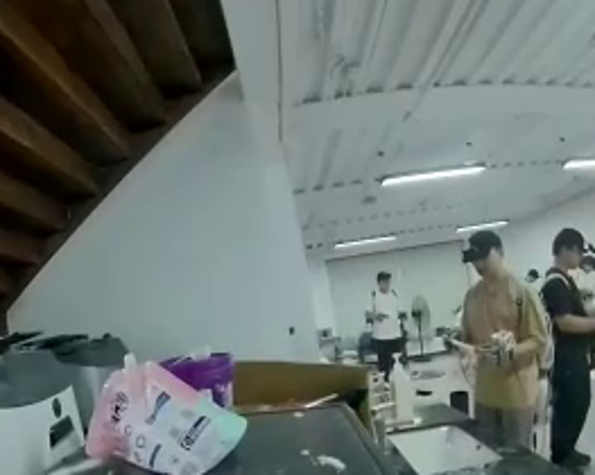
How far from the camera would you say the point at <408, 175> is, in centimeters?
About 359.5 centimeters.

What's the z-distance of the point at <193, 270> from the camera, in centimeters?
About 171.2 centimeters.

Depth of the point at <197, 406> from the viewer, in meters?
About 0.499 meters.

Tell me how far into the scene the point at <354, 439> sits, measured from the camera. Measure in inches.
About 21.7 inches.

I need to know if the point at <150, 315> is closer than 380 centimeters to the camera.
Yes.

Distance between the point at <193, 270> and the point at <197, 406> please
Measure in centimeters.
About 127.6 centimeters.

